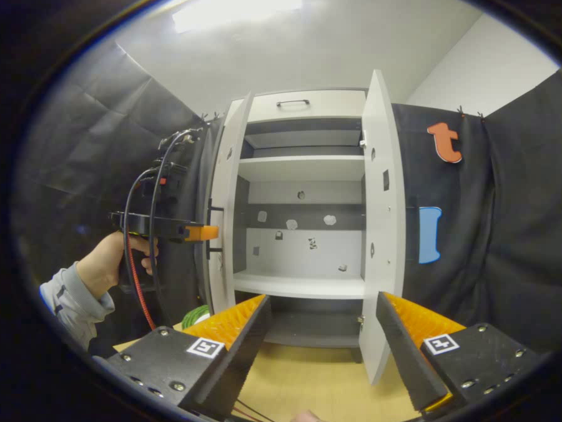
[request] Quick one: depth of the shoe cabinet near (302, 109)?
A: 1.183 metres
B: 2.387 metres
C: 0.586 metres
D: 4.816 metres
[reply] C
[request] Could you estimate how far point (408, 137) is from the camera?
A: 0.815 metres
B: 1.361 metres
C: 0.487 metres
D: 2.275 metres
[reply] A
[request] Point (280, 75) and point (333, 169): which is further from the camera?
A: point (280, 75)
B: point (333, 169)
[reply] A
[request] For this image, determine the depth of point (225, 321).
A: 0.035 metres
B: 0.109 metres
C: 0.062 metres
[reply] B
[request] What depth would a depth sensor at the camera report for point (287, 124)?
A: 0.291 metres
B: 0.134 metres
C: 0.062 metres
D: 0.633 metres
[reply] D
[request] Camera-to-point (487, 268) range?
A: 3.423 metres
B: 1.022 metres
C: 0.559 metres
D: 1.871 metres
[reply] C
[request] Distance between point (225, 321) and the shoe cabinet near (302, 109) please
A: 0.351 metres
B: 0.674 metres
[reply] B
[request] Measure point (338, 307) to point (333, 169), straight line.
A: 1.284 metres
B: 0.667 metres
[reply] B
